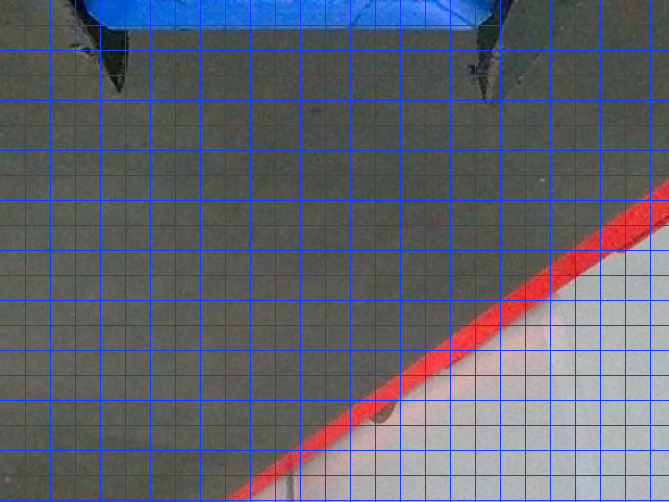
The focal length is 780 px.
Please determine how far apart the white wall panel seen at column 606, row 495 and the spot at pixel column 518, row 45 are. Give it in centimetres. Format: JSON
{"result_cm": 65.7}
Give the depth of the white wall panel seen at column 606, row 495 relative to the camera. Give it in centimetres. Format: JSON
{"result_cm": 65.6}
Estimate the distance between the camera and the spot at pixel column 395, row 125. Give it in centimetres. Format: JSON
{"result_cm": 50.0}
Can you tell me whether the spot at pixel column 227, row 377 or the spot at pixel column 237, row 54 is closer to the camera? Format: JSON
{"result": "spot at pixel column 237, row 54"}
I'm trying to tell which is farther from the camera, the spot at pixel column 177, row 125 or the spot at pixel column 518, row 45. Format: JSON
{"result": "spot at pixel column 177, row 125"}
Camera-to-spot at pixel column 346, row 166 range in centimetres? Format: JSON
{"result_cm": 53.4}
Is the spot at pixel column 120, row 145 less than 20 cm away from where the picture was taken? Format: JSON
{"result": false}
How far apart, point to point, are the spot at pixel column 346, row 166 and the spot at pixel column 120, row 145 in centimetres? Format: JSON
{"result_cm": 15.1}
